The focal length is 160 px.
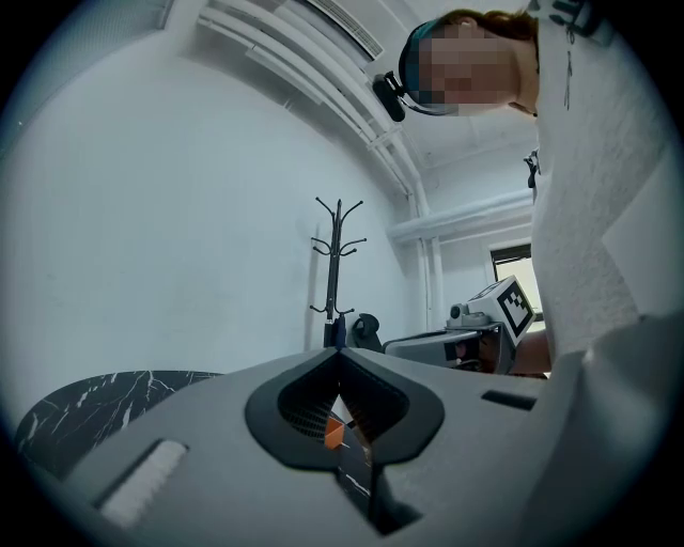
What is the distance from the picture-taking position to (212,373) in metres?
0.53

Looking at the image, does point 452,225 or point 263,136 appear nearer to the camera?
point 263,136

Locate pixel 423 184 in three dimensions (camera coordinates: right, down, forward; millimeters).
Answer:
(1260, -1309, 2118)

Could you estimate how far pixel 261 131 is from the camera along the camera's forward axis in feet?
2.86

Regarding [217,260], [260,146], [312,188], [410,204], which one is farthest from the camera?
[410,204]

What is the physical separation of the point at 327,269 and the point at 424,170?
2315mm

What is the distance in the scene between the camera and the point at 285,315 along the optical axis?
86.8 centimetres

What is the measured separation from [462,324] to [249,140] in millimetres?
1355

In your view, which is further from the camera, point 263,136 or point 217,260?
point 263,136

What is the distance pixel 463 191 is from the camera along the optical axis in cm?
174.6

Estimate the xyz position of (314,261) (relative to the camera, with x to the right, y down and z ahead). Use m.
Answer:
(-0.175, -0.063, 1.084)

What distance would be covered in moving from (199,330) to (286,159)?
47.09 inches

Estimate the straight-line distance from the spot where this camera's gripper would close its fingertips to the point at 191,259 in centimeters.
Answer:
81.3

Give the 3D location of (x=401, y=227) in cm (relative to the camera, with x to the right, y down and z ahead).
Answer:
(76.7, -55.0, 192.8)

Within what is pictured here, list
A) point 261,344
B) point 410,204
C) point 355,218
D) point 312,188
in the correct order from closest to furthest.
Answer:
point 261,344
point 312,188
point 355,218
point 410,204

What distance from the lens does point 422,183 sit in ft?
6.98

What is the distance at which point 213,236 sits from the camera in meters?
0.65

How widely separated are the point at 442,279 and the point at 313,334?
66.24 inches

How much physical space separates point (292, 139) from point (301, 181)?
419 mm

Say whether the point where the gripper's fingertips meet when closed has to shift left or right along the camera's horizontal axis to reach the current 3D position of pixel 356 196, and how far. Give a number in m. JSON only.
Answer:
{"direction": "right", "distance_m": 0.159}

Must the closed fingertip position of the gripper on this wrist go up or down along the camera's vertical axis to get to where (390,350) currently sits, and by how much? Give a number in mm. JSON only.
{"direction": "down", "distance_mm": 33}

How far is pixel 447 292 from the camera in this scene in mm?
1731

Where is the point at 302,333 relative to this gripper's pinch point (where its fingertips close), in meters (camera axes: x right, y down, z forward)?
(-0.235, 0.332, 0.817)

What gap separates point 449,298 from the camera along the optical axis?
1.70 m

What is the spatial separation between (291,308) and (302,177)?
3.094ft

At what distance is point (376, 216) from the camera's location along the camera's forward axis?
1.85 m

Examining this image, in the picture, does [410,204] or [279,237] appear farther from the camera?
[410,204]
